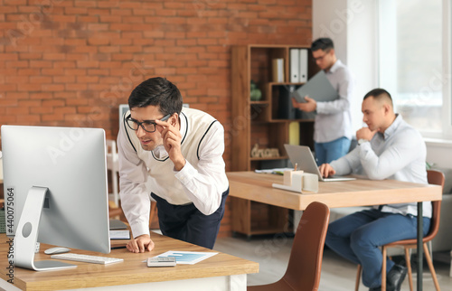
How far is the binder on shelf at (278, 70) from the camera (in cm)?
668.0
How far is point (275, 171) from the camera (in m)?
4.496
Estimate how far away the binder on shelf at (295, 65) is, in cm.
668.8
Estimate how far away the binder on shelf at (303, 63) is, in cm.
671.9
